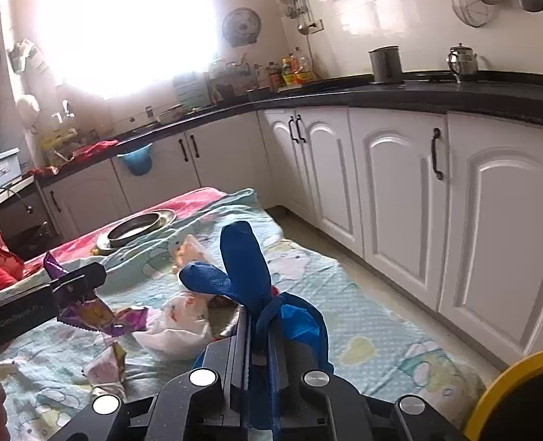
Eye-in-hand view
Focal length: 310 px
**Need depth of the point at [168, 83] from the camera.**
Somewhere near 192.5 centimetres.

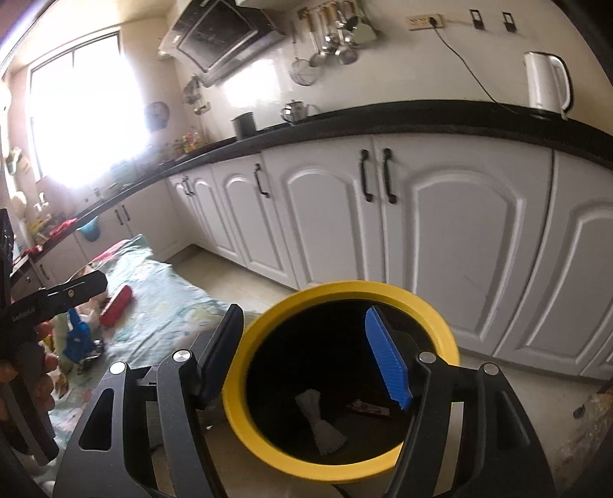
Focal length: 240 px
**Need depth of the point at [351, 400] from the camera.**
Somewhere near 37.2 centimetres.

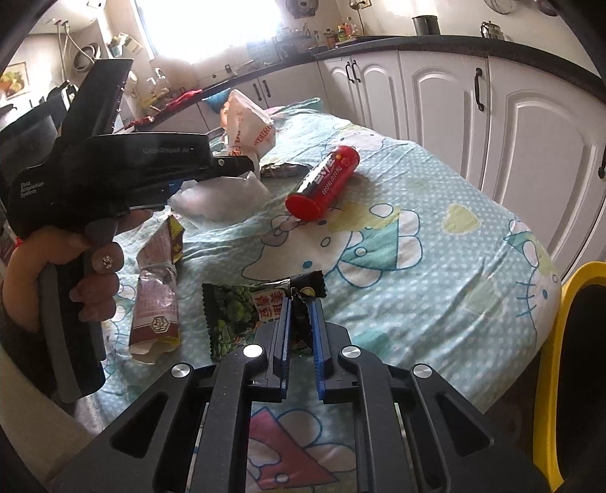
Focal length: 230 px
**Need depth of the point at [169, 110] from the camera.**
Somewhere near 111.4 centimetres.

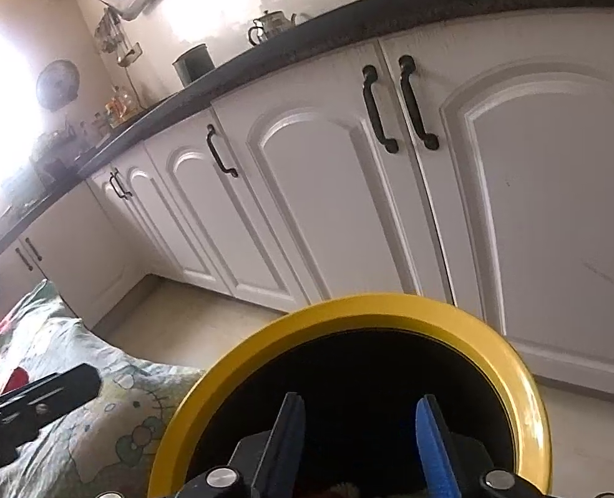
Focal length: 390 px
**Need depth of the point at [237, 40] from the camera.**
Somewhere near 130.3 centimetres.

